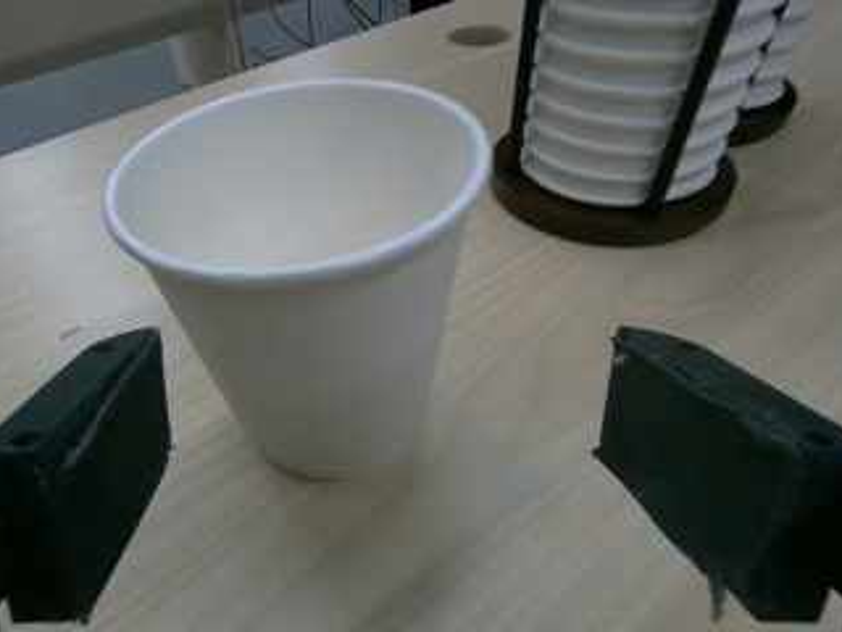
the cup at (290, 198) width, estimated: 3.0 in
